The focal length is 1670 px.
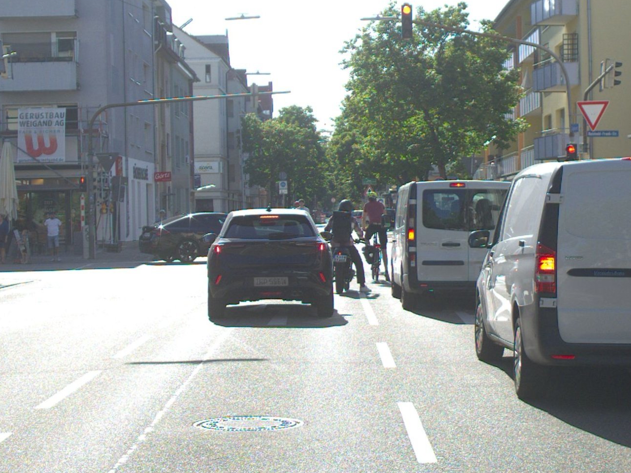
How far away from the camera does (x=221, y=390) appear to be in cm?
1393

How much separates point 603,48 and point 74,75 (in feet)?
67.3

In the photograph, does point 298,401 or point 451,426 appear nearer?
point 451,426

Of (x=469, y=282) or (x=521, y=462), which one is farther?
(x=469, y=282)

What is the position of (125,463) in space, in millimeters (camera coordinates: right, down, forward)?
(-1144, 1359, 10093)

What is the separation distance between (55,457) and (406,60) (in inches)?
2599

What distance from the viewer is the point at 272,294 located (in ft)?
75.6

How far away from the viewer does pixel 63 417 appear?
12241 millimetres

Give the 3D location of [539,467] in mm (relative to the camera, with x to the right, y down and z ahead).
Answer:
(1307, 1341, 9742)

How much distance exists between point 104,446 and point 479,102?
214 feet

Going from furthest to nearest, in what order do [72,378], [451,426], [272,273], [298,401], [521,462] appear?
[272,273]
[72,378]
[298,401]
[451,426]
[521,462]

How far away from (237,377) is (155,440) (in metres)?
4.22

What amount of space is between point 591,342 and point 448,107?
5907 centimetres

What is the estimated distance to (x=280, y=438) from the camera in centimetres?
1097

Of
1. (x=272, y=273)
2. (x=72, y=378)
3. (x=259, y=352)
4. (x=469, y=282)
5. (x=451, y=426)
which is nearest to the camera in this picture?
(x=451, y=426)

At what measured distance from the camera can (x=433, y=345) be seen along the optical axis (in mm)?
18471

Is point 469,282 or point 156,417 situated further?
point 469,282

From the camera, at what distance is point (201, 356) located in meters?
17.3

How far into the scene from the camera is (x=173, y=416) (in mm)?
12186

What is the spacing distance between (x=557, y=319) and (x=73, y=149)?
5222 centimetres

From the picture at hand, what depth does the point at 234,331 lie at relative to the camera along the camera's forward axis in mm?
20608

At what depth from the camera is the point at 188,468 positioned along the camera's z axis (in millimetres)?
9725

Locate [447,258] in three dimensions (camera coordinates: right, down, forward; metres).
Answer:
(1.94, 0.33, 24.63)
